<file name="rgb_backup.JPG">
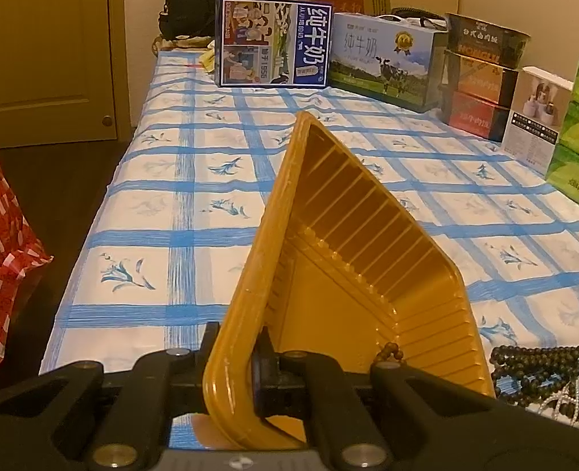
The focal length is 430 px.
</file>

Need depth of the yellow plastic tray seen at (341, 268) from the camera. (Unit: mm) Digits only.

350

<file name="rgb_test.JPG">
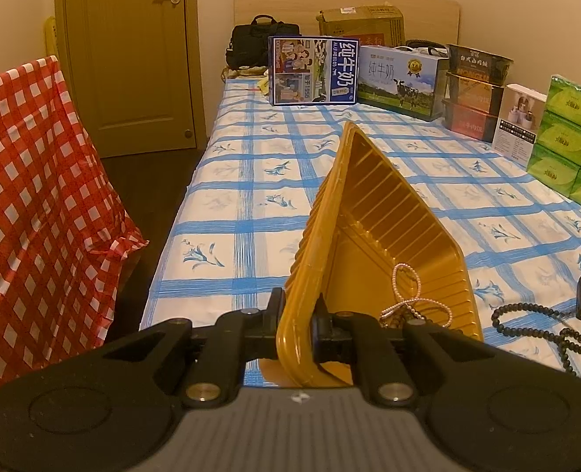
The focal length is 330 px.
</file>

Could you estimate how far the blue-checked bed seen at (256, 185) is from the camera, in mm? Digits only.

537

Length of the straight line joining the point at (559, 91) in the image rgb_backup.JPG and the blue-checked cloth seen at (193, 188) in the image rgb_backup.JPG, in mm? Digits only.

683

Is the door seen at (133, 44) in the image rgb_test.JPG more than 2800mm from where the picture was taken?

No

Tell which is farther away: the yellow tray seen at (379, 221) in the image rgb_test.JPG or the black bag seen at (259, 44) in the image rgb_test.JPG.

black bag

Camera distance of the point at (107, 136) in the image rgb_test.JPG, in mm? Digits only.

1805

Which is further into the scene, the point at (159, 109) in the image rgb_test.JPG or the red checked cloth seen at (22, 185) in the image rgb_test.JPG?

point at (159, 109) in the image rgb_test.JPG

